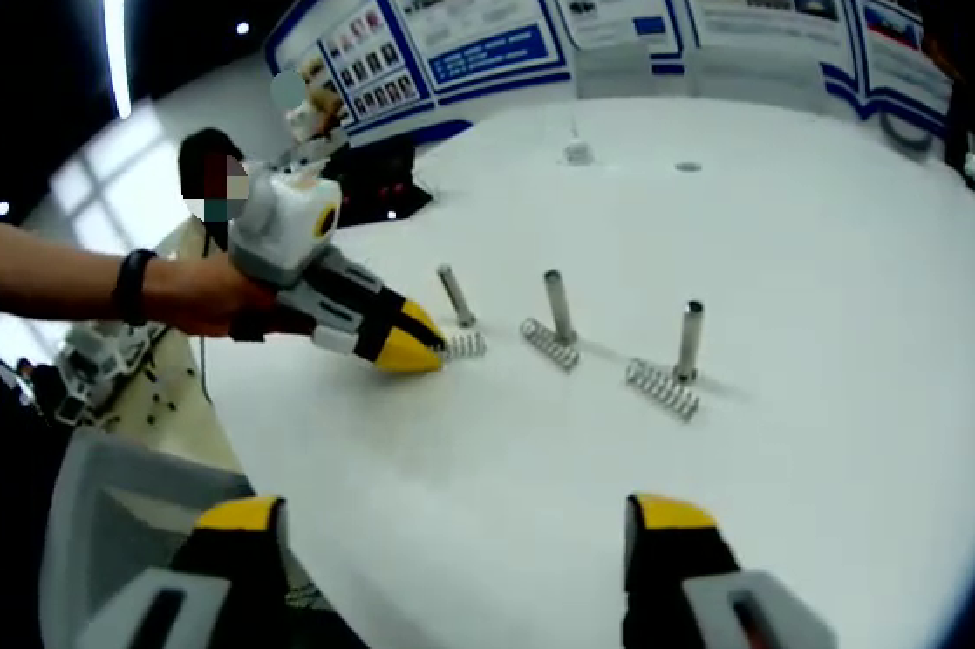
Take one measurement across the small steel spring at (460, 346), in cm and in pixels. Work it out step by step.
Physical span ~ 3.6 cm
Edges: (443, 349), (486, 342)
Span in pixels = sqrt((486 - 443)**2 + (349 - 342)**2) = 44 px
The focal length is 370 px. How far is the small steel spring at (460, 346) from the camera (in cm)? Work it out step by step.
Depth = focal length * physical span / span in pixels = 370 * 3.6 / 44 = 30.3 cm
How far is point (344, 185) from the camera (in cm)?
64.4
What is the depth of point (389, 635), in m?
0.144
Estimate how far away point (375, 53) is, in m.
2.460
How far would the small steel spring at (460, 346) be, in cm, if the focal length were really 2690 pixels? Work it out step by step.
Depth = focal length * physical span / span in pixels = 2690 * 3.6 / 44 = 220.1 cm
